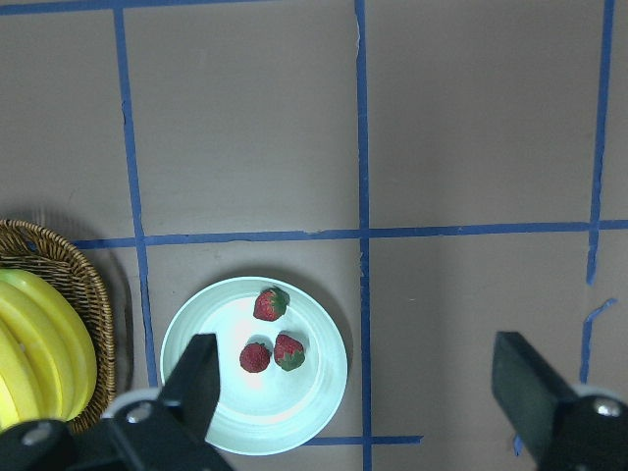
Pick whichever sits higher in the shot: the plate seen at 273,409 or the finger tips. The finger tips.
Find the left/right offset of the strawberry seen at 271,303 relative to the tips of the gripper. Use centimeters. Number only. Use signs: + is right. -6.9
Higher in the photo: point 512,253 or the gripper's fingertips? Point 512,253.
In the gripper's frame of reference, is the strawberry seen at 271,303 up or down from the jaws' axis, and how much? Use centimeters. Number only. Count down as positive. 9.3
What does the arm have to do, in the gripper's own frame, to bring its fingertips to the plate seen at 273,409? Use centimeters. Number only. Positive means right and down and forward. -7.2, 22.5, 30.9
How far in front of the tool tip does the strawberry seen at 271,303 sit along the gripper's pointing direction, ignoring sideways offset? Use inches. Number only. 11.3
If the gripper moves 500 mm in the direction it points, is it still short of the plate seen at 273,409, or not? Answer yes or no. No.
